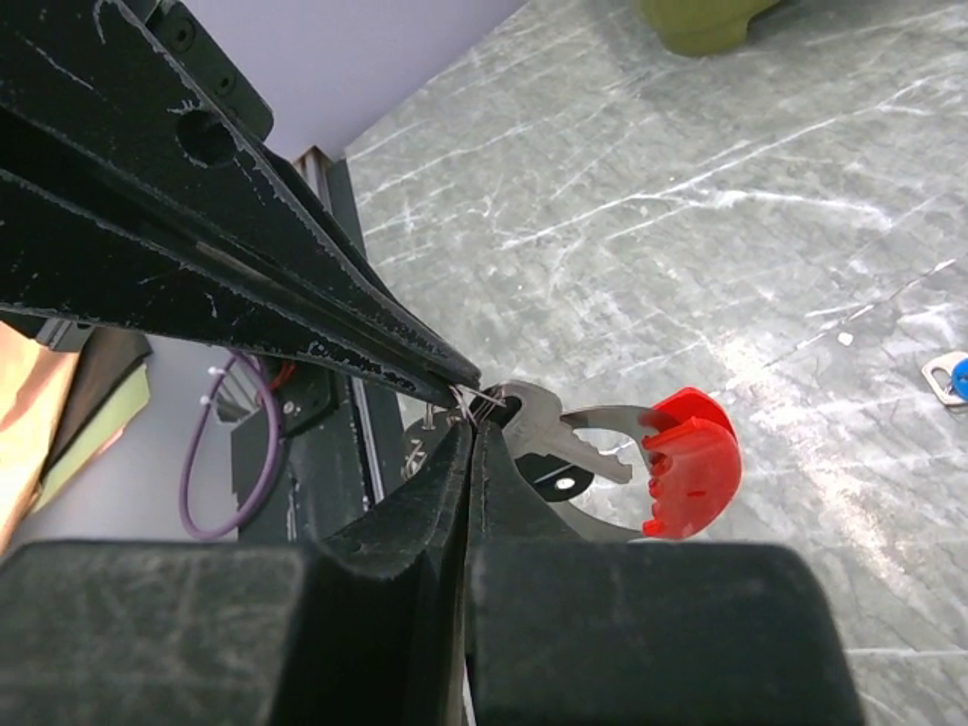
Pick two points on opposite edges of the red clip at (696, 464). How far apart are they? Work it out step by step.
Actual size ~ 2.6 cm
Edge pixels: (652, 464), (740, 464)
Apparent size = 740 - 652 = 88 px
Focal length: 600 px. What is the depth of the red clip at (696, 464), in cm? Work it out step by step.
Depth = focal length * actual size / apparent size = 600 * 2.6 / 88 = 17.7 cm
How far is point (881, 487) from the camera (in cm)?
25.4
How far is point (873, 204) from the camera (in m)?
0.317
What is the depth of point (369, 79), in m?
0.666
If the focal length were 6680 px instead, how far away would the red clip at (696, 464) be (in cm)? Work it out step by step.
Depth = focal length * actual size / apparent size = 6680 * 2.6 / 88 = 197.4 cm
